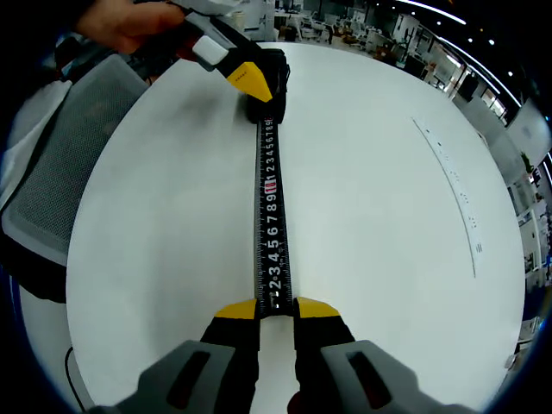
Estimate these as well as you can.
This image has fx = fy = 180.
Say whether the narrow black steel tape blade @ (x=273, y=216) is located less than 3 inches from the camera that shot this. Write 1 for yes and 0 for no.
0
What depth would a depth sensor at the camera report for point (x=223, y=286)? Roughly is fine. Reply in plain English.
Relative to the camera, point (x=223, y=286) sits at a depth of 5 inches.
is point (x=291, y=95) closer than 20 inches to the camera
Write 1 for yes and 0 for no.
1
